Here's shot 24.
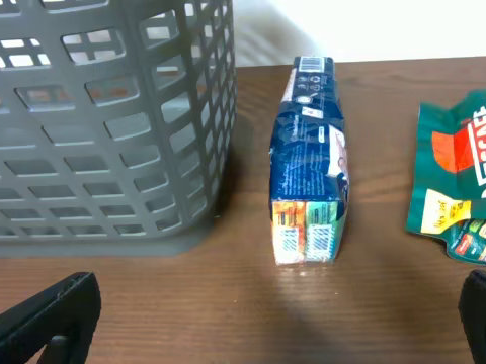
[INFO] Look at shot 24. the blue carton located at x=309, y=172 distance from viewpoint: 9.8 inches
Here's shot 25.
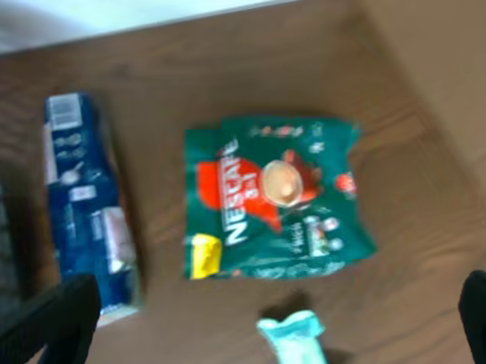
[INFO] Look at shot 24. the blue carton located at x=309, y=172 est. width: 2.6 inches
